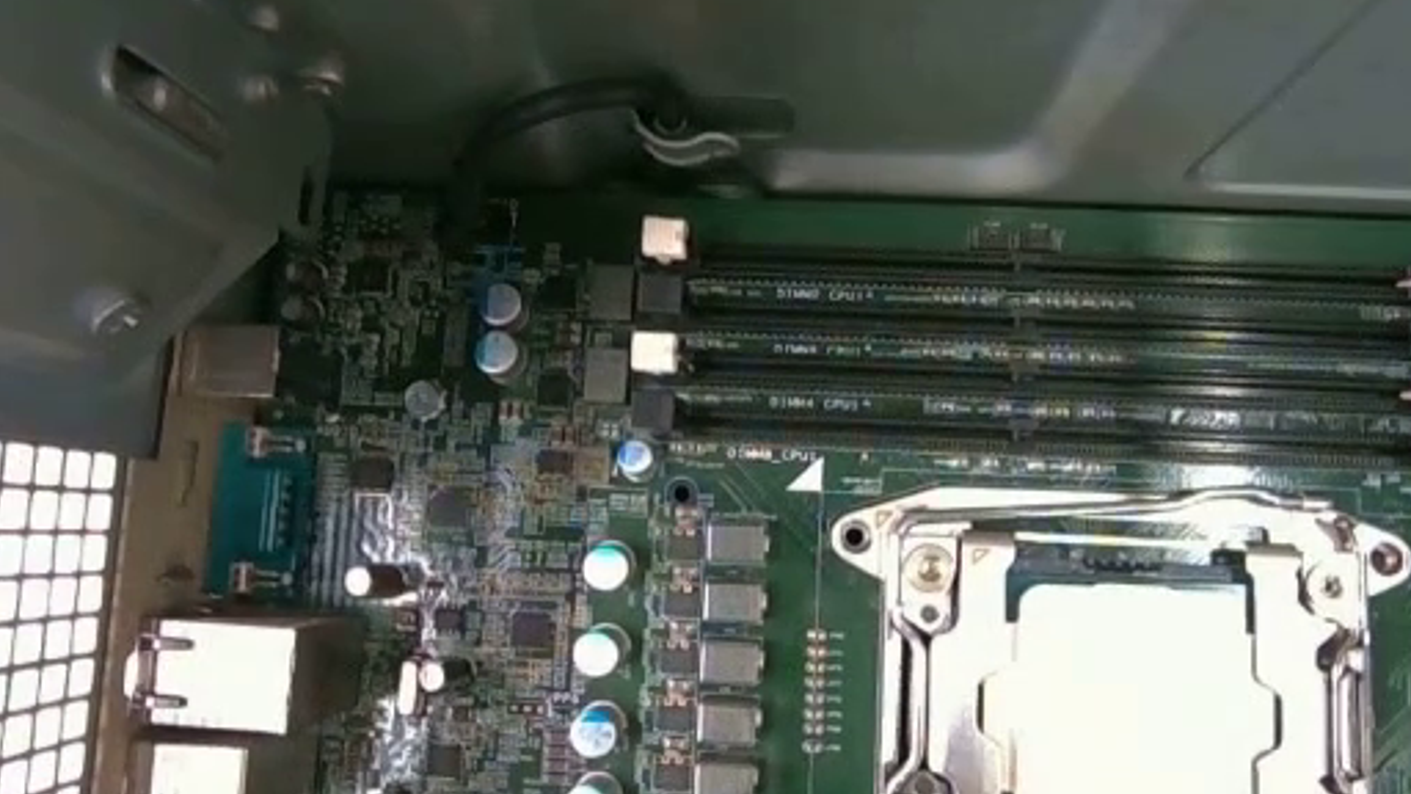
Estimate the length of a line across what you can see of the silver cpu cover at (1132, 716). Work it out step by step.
True size ~ 8.3 cm
Opposite edges: (883, 716), (1371, 716)
Apparent size = 1371 - 883 = 488 px
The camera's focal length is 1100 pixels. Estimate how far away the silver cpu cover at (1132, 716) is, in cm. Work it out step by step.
Depth = focal length * true size / apparent size = 1100 * 8.3 / 488 = 18.7 cm
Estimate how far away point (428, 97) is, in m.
0.176
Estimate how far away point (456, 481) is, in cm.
20.5
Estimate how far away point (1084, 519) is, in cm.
19.5
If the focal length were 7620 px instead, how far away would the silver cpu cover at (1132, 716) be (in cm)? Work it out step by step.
Depth = focal length * true size / apparent size = 7620 * 8.3 / 488 = 129.6 cm
